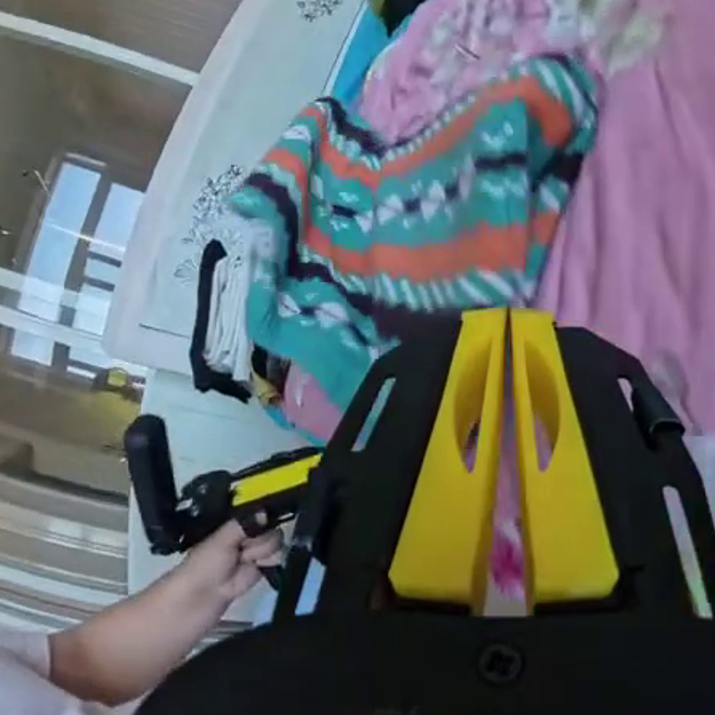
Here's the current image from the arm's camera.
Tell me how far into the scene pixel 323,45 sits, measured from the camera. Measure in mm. Roughly 1430 millimetres.
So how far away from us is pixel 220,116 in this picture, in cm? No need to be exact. I'd estimate 138 centimetres.
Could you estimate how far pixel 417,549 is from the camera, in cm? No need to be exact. 7 centimetres from the camera.
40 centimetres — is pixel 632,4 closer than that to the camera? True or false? true
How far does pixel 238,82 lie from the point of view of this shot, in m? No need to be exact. Looks like 1.38 metres.
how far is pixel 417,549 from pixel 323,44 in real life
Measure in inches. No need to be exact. That's roughly 71 inches.
